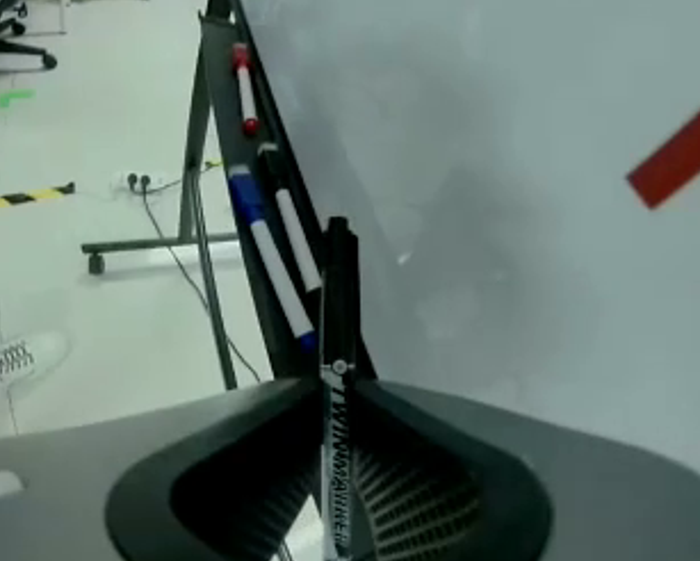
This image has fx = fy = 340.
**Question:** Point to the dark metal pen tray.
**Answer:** <217, 117>

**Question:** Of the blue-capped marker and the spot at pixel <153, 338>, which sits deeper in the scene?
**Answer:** the spot at pixel <153, 338>

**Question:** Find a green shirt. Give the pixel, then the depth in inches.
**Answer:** can't see any green shirt

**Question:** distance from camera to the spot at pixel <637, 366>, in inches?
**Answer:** 2.9 inches

